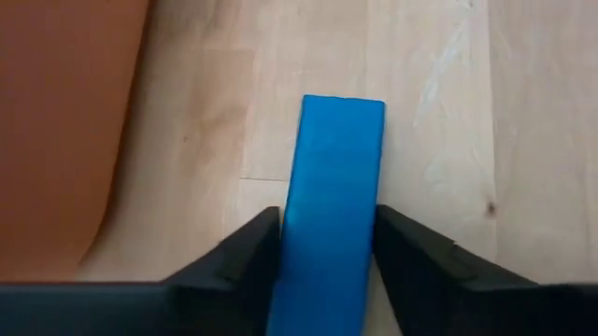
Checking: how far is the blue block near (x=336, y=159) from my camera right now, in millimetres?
Roughly 89mm from the viewpoint.
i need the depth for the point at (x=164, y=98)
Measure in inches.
The camera is 4.5in from the point at (x=164, y=98).
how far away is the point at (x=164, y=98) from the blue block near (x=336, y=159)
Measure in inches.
The distance is about 2.8in.
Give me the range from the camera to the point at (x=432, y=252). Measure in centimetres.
It's roughly 7.0cm from the lens.
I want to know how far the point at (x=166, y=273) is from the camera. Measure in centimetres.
It's roughly 10.4cm from the lens.
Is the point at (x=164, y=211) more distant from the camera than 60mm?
Yep
